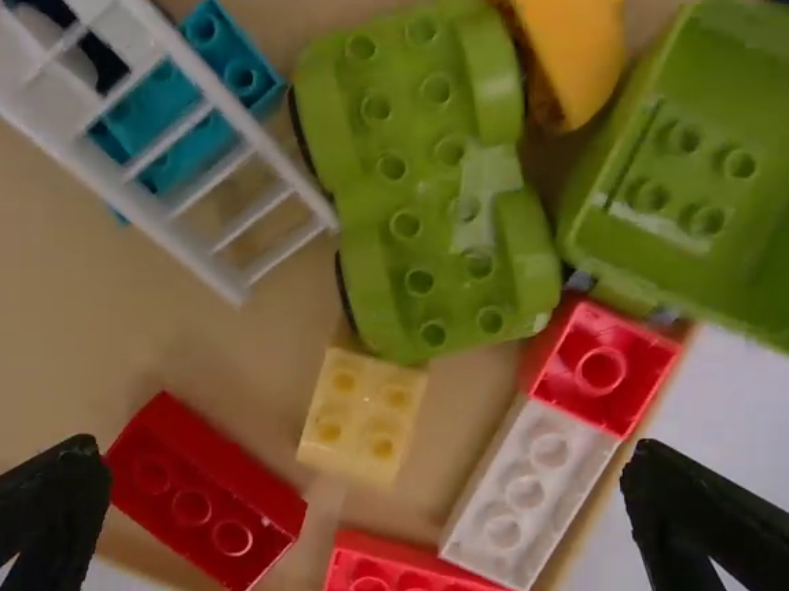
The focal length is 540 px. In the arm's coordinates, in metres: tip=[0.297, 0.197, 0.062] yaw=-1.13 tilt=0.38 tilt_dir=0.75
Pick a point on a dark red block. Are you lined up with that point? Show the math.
Dark red block: pixel (205, 495)
Spot straight below the gripper: (390, 364)
Offset right in the picture ≈ -0.059 m
Offset up in the picture ≈ -0.044 m
Picture right, in the arm's axes = (cos(yaw), sin(yaw)) = (cos(-1.13), sin(-1.13)) = (0.427, -0.904)
Picture up, in the arm's axes = (-sin(yaw), cos(yaw)) = (0.904, 0.427)
Move = offset right × picture right + offset up × picture up = -0.059 × (0.427, -0.904) + (-0.044) × (0.904, 0.427) = (-0.065, 0.035) m
Goal = tip + move = (0.297, 0.197) + (-0.065, 0.035) = (0.232, 0.232) m
Length of the move = √((-0.065)² + 0.035²) = 0.074 m
Lined up (within 0.02 m)? 0.074 ≥ 0.02, so no
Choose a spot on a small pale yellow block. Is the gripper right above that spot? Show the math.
Small pale yellow block: pixel (363, 414)
Spot straight below the gripper: (390, 364)
Offset right in the picture ≈ -0.009 m
Offset up in the picture ≈ -0.016 m
Picture right, in the arm's axes = (cos(yaw), sin(yaw)) = (cos(-1.13), sin(-1.13)) = (0.427, -0.904)
Picture up, in the arm's axes = (-sin(yaw), cos(yaw)) = (0.904, 0.427)
Move = offset right × picture right + offset up × picture up = -0.009 × (0.427, -0.904) + (-0.016) × (0.904, 0.427) = (-0.018, 0.001) m
Goal = tip + move = (0.297, 0.197) + (-0.018, 0.001) = (0.279, 0.198) m
Length of the move = √((-0.018)² + 0.001²) = 0.018 m
Lined up (within 0.02 m)? 0.018 < 0.02, so yes
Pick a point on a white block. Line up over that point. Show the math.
White block: pixel (510, 495)
Spot straight below the gripper: (390, 364)
Offset right in the picture ≈ 0.038 m
Offset up in the picture ≈ -0.046 m
Picture right, in the arm's axes = (cos(yaw), sin(yaw)) = (cos(-1.13), sin(-1.13)) = (0.427, -0.904)
Picture up, in the arm's axes = (-sin(yaw), cos(yaw)) = (0.904, 0.427)
Move = offset right × picture right + offset up × picture up = 0.038 × (0.427, -0.904) + (-0.046) × (0.904, 0.427) = (-0.025, -0.054) m
Goal = tip + move = (0.297, 0.197) + (-0.025, -0.054) = (0.272, 0.143) m
Length of the move = √((-0.025)² + (-0.054)²) = 0.060 m
Lined up before moving (within 0.02 m)? 0.060 ≥ 0.02, so no
